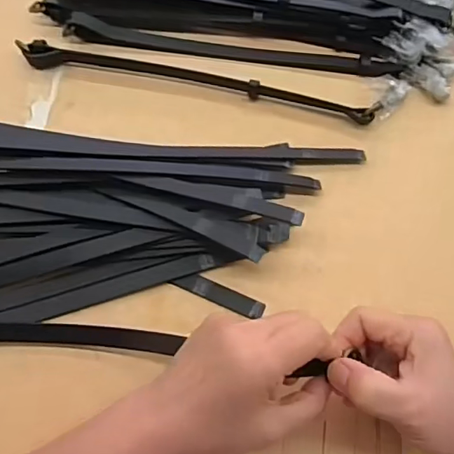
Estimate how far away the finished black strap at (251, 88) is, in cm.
47.0
